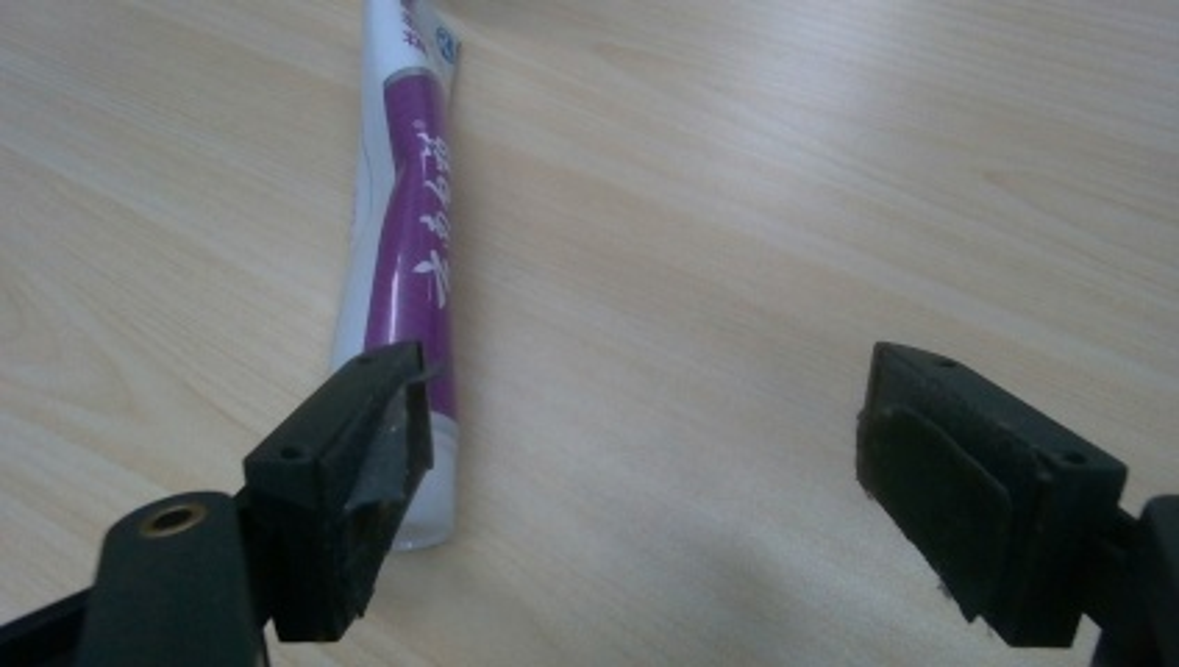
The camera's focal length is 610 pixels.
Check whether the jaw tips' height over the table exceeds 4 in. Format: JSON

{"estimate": false}

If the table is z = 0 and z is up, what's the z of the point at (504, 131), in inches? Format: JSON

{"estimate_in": 0.0}

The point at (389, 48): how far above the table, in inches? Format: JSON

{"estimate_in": 1.4}

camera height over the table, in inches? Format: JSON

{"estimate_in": 5.7}

